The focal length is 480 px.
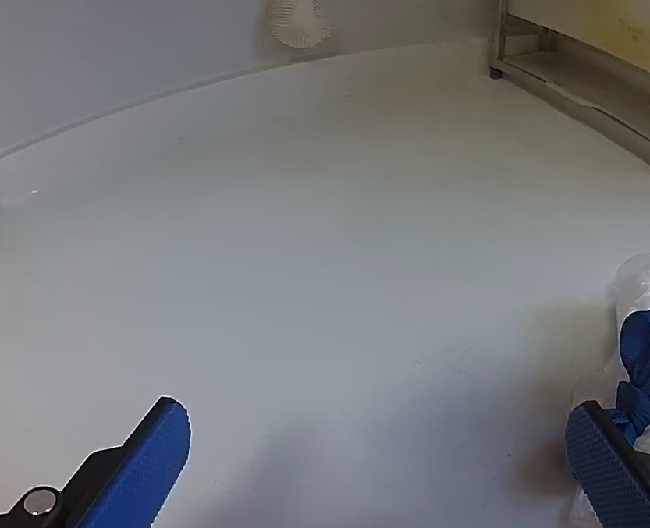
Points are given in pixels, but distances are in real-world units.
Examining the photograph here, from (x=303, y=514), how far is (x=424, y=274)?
0.127m

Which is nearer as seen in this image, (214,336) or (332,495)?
(332,495)

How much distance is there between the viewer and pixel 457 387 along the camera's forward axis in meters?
0.178

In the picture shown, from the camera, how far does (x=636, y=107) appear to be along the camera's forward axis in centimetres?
31.1

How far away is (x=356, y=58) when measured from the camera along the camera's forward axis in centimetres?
38.0

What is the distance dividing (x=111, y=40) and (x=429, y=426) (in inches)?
13.11

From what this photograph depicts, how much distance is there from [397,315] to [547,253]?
9.0 cm

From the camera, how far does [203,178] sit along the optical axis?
1.040ft

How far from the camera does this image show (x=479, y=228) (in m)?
0.249

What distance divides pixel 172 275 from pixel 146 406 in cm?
8.0

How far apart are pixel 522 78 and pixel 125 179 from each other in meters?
0.348

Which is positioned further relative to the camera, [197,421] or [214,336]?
[214,336]

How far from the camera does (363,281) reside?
0.228 m

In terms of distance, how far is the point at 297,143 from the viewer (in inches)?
13.46

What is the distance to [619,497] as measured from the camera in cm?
7.2

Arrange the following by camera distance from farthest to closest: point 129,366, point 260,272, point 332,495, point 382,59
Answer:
point 382,59 > point 260,272 > point 129,366 > point 332,495

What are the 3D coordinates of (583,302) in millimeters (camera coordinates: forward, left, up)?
(201, -121, -18)

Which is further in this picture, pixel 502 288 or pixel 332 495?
pixel 502 288

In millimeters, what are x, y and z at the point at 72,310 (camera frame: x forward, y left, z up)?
(233, 138, -24)

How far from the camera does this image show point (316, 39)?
353 millimetres

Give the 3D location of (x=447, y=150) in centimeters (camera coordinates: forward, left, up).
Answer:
(31.7, -8.4, 7.9)

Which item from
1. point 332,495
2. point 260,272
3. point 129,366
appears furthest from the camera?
point 260,272

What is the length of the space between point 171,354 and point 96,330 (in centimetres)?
4.9
